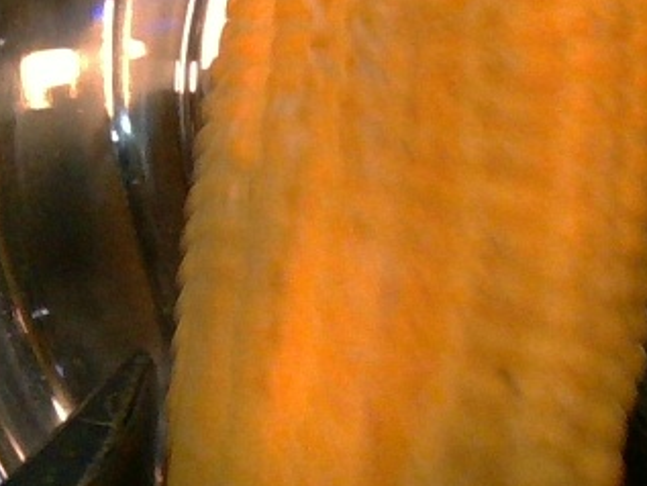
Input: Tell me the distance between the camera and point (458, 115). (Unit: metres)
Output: 0.070 m.
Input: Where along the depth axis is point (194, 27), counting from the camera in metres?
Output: 0.222 m.
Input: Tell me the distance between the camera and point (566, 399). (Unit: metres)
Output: 0.073 m.
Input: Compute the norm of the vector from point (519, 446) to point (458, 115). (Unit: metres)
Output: 0.029 m.
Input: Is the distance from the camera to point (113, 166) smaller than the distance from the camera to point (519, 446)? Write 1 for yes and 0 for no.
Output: 0
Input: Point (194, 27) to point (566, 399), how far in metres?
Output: 0.176 m.
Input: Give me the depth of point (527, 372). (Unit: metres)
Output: 0.071 m.
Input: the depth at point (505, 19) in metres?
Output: 0.070 m.
